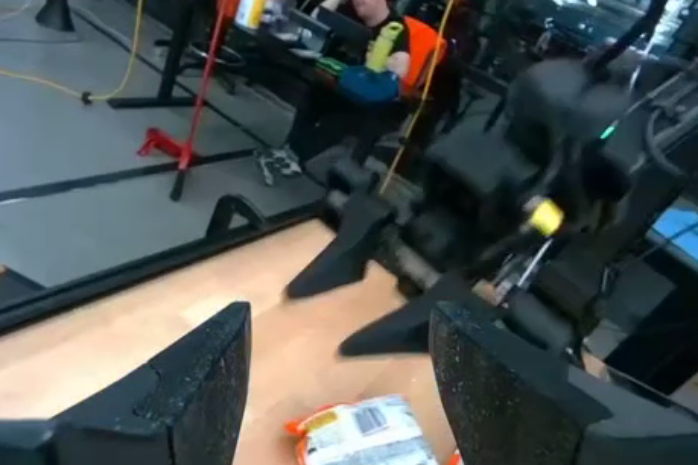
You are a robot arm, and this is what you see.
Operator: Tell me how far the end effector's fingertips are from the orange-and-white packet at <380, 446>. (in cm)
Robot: 35.1 centimeters
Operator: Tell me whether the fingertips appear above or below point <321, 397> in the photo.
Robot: above
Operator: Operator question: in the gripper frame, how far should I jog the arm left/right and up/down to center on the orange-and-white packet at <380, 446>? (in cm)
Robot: right 6.3 centimeters and down 25.5 centimeters
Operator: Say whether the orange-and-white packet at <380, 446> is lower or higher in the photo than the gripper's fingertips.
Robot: lower
